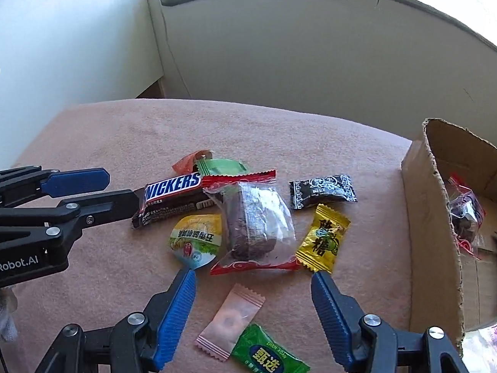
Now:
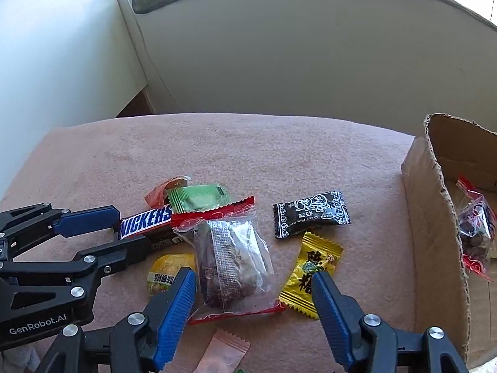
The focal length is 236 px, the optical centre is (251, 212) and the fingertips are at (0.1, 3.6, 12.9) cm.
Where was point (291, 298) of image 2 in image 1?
[305, 258]
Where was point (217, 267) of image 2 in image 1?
[245, 220]
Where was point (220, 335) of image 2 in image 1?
[237, 290]
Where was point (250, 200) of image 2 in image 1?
[272, 173]
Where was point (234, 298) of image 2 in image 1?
[258, 248]
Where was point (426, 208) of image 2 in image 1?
[421, 192]
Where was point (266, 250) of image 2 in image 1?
[287, 211]
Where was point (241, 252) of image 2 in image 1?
[267, 209]
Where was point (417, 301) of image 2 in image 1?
[414, 274]
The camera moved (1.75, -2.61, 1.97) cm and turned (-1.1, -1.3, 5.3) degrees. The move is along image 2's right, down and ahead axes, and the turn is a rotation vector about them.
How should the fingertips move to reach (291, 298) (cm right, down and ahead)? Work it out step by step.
In image 1: (305, 258)
Lens distortion: small
Without the rotation = (305, 258) rotated by (1.1, 1.3, -5.3) degrees = (314, 248)
Shift in y = 248 - 298 = -50 px
Pixels from centre = 248 - 212 = 36 px
Depth = (focal length · move down - pixels from centre · move ahead) / shift = (236 · (-2.61) - 36 · 1.97) / (-50) = (-615.96 - 70.92) / (-50) = -686.88 / (-50) = 13.7 cm
Right of the camera ≈ 2.4 cm
Down from the camera ≈ 5.3 cm
From the fingertips = (right, down, depth) - fingertips = (2.4, 5.3, 13.7) - (0.1, 3.6, 12.9) = (2.3, 1.7, 0.8) cm
Between the fingers? maybe
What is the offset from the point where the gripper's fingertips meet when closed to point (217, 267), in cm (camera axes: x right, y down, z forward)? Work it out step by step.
In image 1: (245, 220)
Lens distortion: small
Without the rotation = (245, 220) rotated by (1.1, 1.3, -5.3) degrees = (251, 216)
Shift in y = 216 - 267 = -51 px
Pixels from centre = 216 - 212 = 4 px
Depth = (focal length · move down - pixels from centre · move ahead) / shift = (236 · (-2.61) - 4 · 1.97) / (-51) = (-615.96 - 7.88) / (-51) = -623.84 / (-51) = 12.2 cm
Right of the camera = (x - centre x) · depth / focal length = (217 - 251) · 12.2 / 236 = -1.8 cm
Down from the camera = (y - centre y) · depth / focal length = (267 - 212) · 12.2 / 236 = 2.8 cm
From the fingertips = (right, down, depth) - fingertips = (-1.8, 2.8, 12.2) - (0.1, 3.6, 12.9) = (-1.9, -0.8, -0.7) cm
Between the fingers? yes
